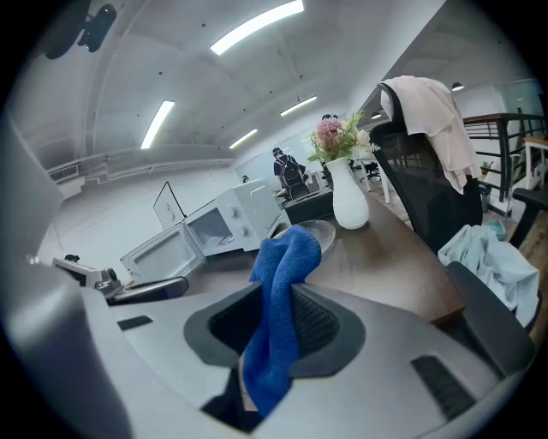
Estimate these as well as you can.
Please determine whether the spot at pixel (290, 114) is closer to the camera than the spot at pixel (392, 240). no
Let me know the depth of the spot at pixel (288, 147). A rough figure will do. 4.8 m or so.
How far away from the viewer does the spot at pixel (187, 161) sit? A rough figure will do. The depth is 3.5 m.
